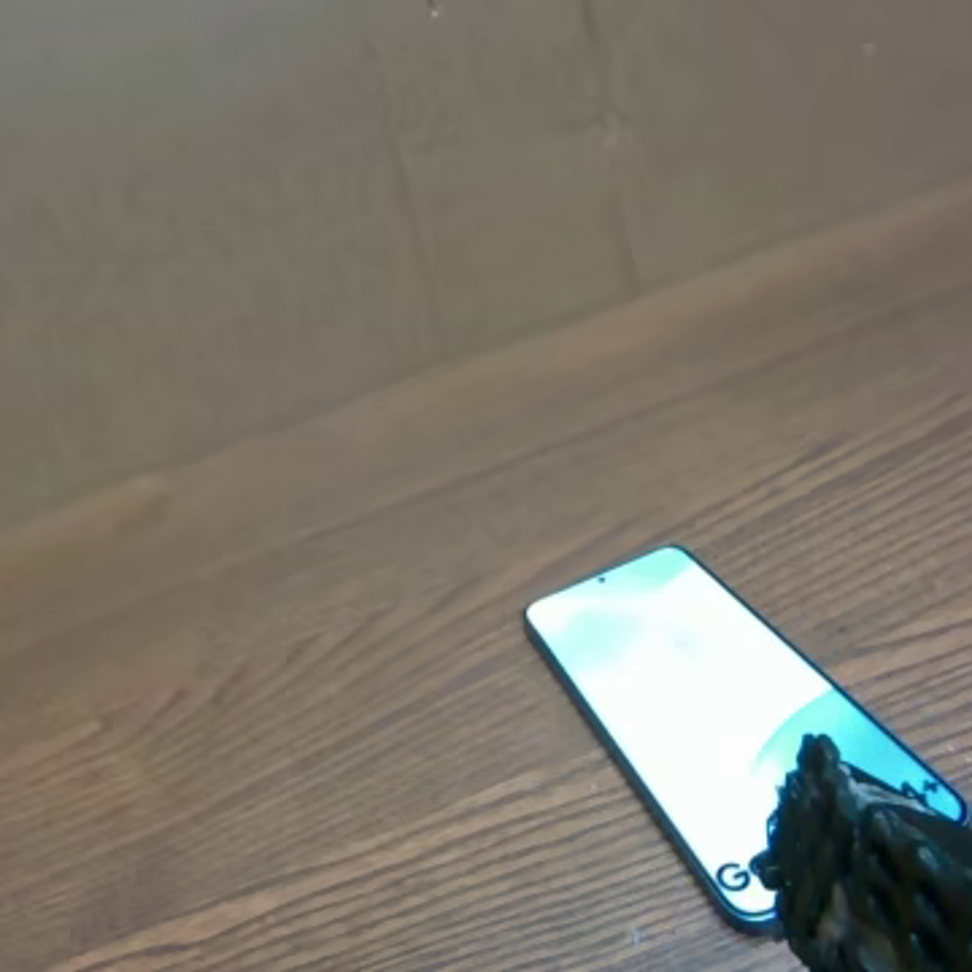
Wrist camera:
How far ahead along the tool axis is the phone from the TCP?
[A] 81 mm [B] 39 mm [C] 351 mm [D] 168 mm
Answer: [D] 168 mm
so is the phone left of the tool tip or what
[A] Yes [B] No
Answer: [B] No
